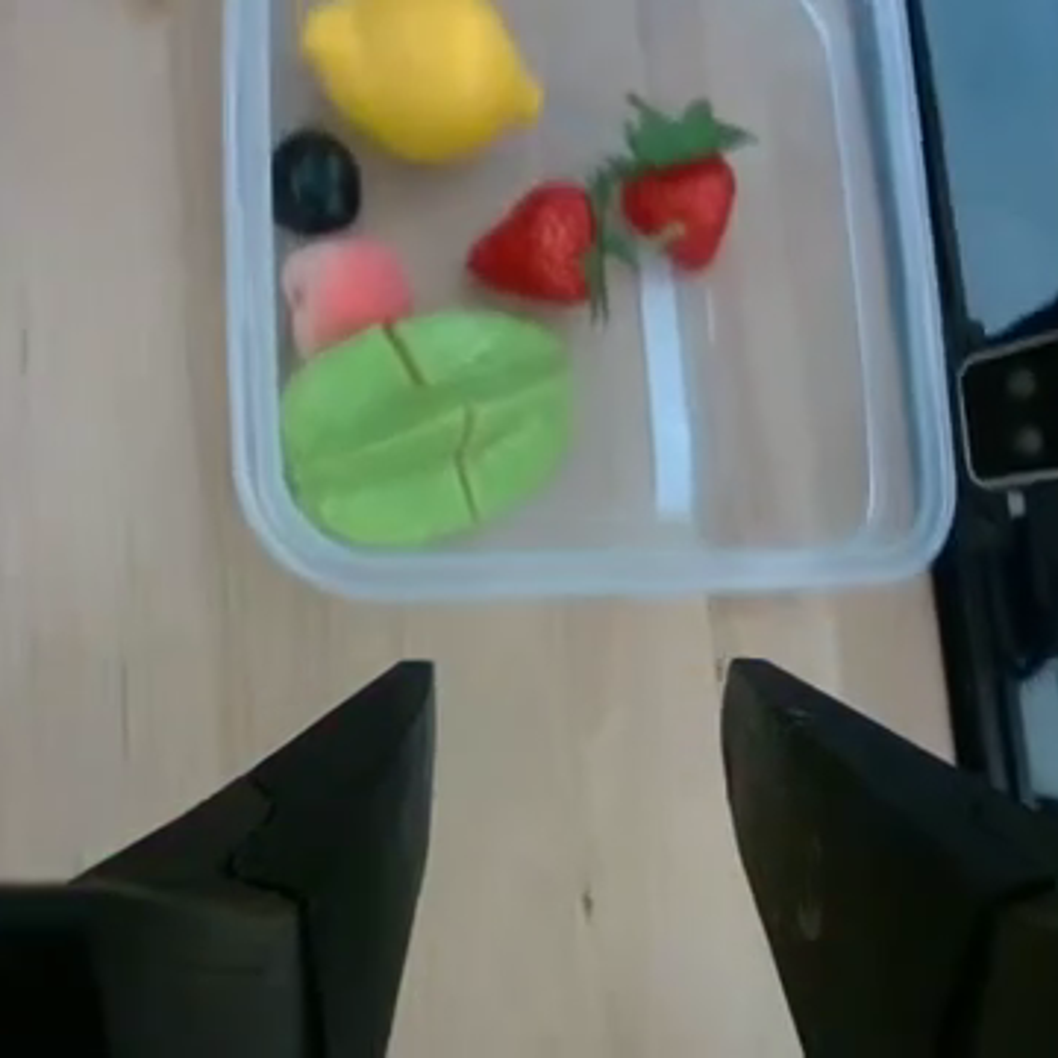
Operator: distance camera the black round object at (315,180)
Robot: approximately 22.5 centimeters
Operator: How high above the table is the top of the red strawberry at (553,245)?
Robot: approximately 1.7 centimeters
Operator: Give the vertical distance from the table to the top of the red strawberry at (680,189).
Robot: approximately 2.2 centimeters
